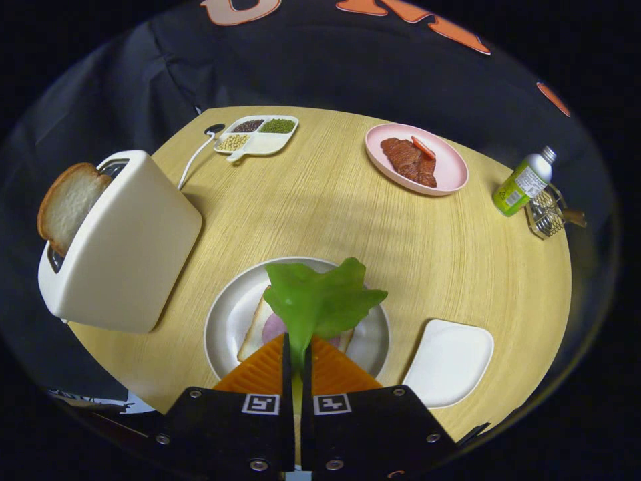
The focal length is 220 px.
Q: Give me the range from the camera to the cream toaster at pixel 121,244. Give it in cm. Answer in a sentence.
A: The distance between the lens and the cream toaster at pixel 121,244 is 14.8 centimetres.
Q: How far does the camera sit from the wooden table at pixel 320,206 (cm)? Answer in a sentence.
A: From where the picture was taken, the wooden table at pixel 320,206 is about 31.8 centimetres away.
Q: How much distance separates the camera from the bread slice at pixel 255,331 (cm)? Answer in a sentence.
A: From where the picture was taken, the bread slice at pixel 255,331 is about 20.4 centimetres away.
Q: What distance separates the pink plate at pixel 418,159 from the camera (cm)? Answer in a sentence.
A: The camera sees the pink plate at pixel 418,159 at a depth of 32.6 centimetres.
